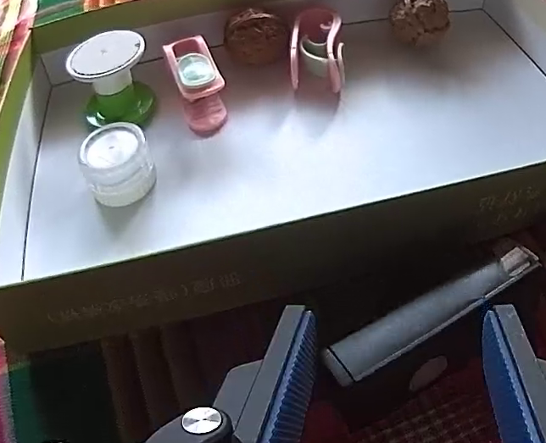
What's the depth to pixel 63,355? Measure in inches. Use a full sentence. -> The picture puts pixel 63,355 at a depth of 6 inches.
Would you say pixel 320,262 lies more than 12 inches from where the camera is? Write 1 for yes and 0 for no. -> 0
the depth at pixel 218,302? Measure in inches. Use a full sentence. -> The depth at pixel 218,302 is 6 inches.
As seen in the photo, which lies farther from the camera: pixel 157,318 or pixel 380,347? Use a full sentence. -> Checking pixel 157,318 against pixel 380,347, the farther from the camera turns out to be pixel 157,318.
